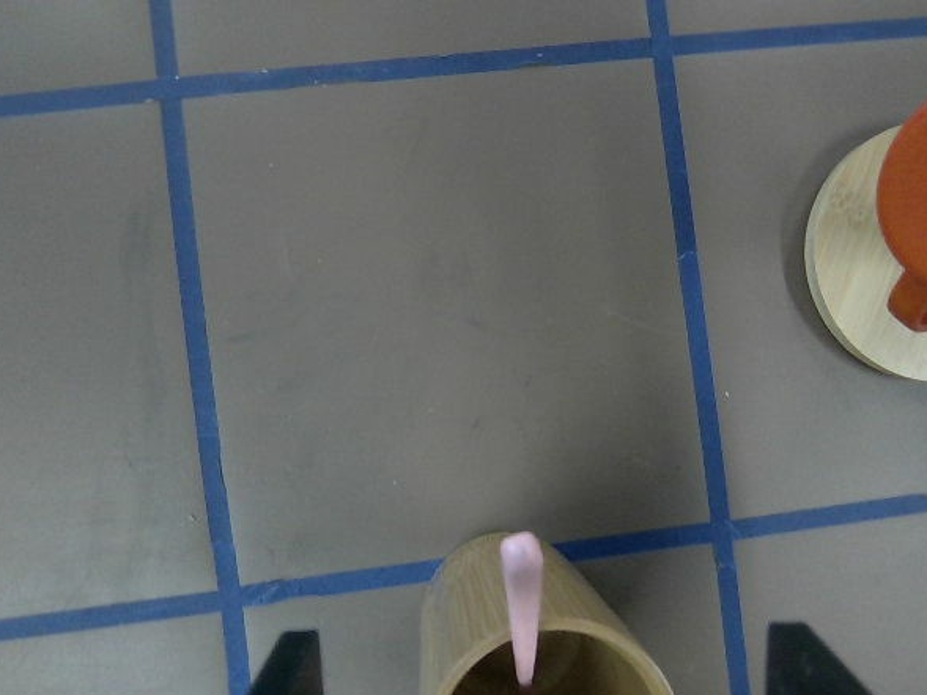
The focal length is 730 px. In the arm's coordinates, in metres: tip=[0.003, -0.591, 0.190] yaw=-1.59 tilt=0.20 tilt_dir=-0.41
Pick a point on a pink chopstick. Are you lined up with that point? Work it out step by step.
Pink chopstick: at (521, 604)
Going straight down, the gripper lands at: (527, 617)
Offset right in the picture ≈ -0.003 m
Offset up in the picture ≈ 0.007 m
Picture right, in the arm's axes = (cos(yaw), sin(yaw)) = (cos(-1.59), sin(-1.59)) = (-0.019, -1.000)
Picture up, in the arm's axes = (-sin(yaw), cos(yaw)) = (1.000, -0.019)
Move = offset right × picture right + offset up × picture up = -0.003 × (-0.019, -1.000) + 0.007 × (1.000, -0.019) = (0.007, 0.003) m
New position = tip + move = (0.003, -0.591) + (0.007, 0.003) = (0.010, -0.588) m
Distance to move = √(0.007² + 0.003²) = 0.008 m
Lined up (within 0.02 m)? 0.008 < 0.02, so yes
